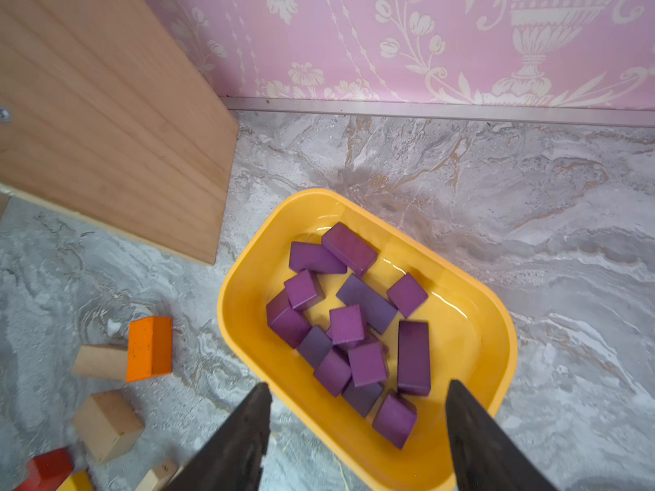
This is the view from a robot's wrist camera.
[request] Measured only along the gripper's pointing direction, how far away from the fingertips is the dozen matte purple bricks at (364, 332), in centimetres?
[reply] Roughly 13.1 cm.
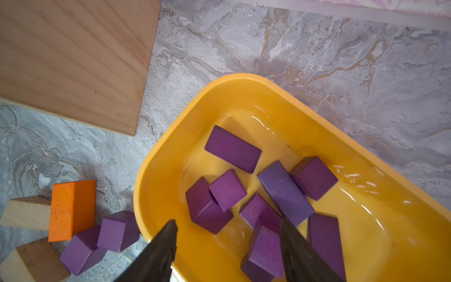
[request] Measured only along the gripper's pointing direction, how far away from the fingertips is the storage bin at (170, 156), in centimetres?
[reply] Roughly 7.6 cm.
